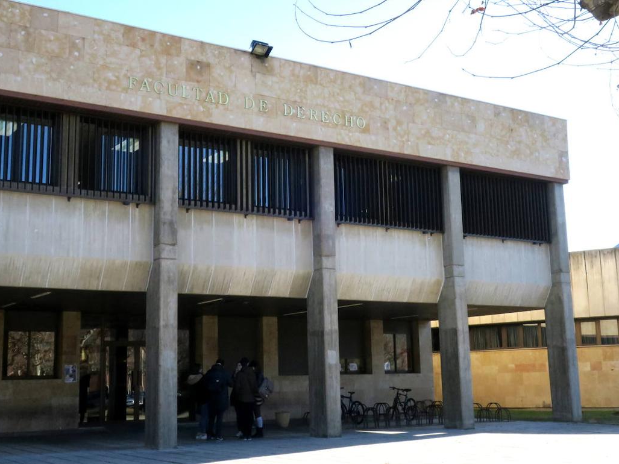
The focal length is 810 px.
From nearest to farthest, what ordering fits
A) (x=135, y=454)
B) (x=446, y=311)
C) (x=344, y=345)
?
(x=135, y=454) → (x=446, y=311) → (x=344, y=345)

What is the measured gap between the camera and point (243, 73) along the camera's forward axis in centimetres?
1880

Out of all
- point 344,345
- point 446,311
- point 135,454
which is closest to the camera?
point 135,454

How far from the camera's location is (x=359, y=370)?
90.9 feet

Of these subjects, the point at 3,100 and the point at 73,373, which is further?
the point at 73,373

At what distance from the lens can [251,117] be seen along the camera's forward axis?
1869cm

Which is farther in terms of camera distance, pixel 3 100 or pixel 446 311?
pixel 446 311

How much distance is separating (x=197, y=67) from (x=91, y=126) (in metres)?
2.76

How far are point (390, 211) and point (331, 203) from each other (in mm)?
2169

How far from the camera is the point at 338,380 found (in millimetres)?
18726

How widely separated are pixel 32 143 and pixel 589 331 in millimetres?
23350

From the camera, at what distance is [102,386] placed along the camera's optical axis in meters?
23.5

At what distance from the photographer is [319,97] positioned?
19.8m

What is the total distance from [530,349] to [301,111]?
17.9 metres

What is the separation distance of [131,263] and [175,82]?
412 cm

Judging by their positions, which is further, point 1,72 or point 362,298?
point 362,298

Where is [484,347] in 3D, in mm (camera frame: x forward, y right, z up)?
(34635, 7526, -4953)

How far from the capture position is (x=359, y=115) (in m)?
20.5

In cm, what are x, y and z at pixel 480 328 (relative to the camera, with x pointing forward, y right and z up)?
(3482, 738, -415)

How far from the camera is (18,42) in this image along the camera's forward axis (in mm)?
16149

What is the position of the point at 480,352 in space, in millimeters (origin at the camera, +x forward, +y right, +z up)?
(34508, 7318, -5167)

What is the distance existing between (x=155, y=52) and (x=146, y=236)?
4.09m

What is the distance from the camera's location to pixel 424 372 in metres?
29.2
